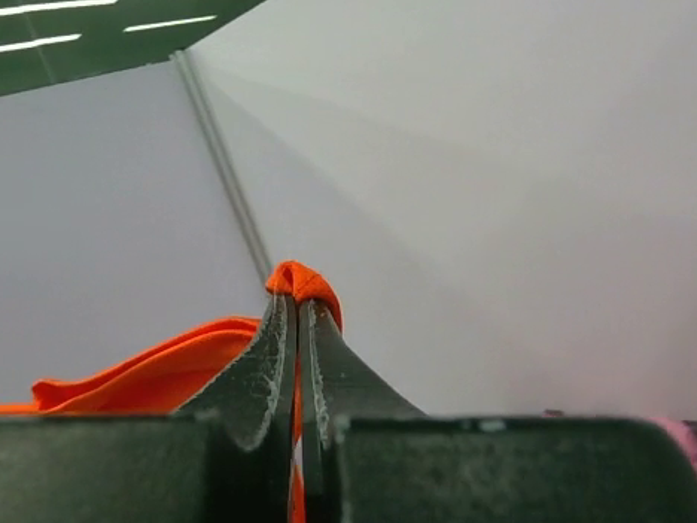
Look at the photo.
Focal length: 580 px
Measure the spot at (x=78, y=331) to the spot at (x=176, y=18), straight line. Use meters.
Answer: Around 2.399 meters.
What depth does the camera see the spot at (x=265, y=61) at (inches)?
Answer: Around 40.5 inches.
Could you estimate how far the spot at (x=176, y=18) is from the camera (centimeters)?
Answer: Around 288.8 centimeters.
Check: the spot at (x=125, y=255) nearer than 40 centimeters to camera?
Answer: No.
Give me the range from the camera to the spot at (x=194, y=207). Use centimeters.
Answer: Around 116.1 centimeters.
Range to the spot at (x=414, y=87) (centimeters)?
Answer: Around 88.7 centimeters.
